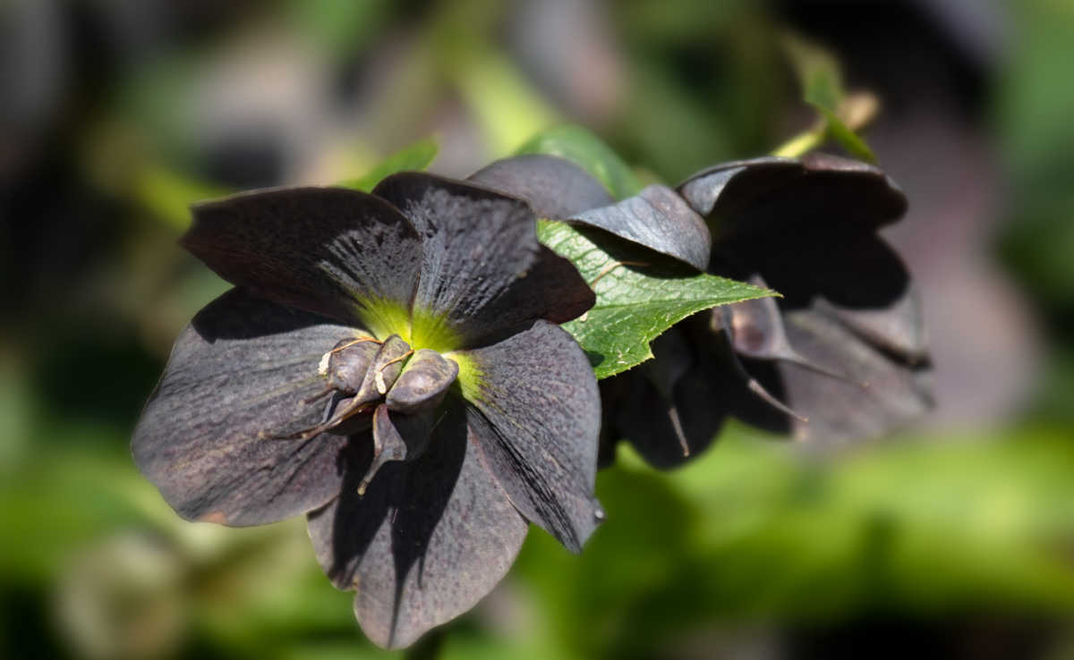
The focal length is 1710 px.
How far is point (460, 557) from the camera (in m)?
0.218
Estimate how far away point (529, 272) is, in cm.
20.4
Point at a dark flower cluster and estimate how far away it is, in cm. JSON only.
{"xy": [481, 359], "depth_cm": 21.7}
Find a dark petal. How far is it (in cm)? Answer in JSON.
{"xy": [419, 537], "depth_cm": 22.0}
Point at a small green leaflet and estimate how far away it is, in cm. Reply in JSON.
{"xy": [634, 293], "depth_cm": 21.2}
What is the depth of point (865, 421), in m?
0.258
